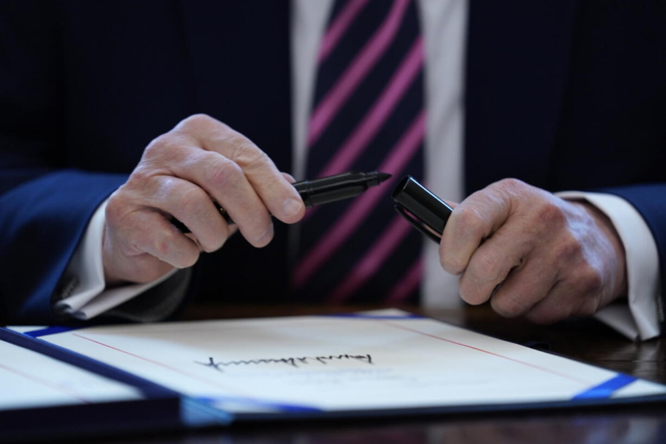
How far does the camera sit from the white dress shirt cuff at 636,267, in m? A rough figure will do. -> Roughly 0.58 metres
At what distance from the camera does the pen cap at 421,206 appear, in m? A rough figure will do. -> Roughly 0.51 metres
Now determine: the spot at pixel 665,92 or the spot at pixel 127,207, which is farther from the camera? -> The spot at pixel 665,92
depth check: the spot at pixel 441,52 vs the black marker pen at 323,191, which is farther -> The spot at pixel 441,52
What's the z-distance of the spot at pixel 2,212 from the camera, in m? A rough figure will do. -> Roughly 0.63 metres
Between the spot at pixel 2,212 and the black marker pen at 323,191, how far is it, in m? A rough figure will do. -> Roughly 0.23 metres
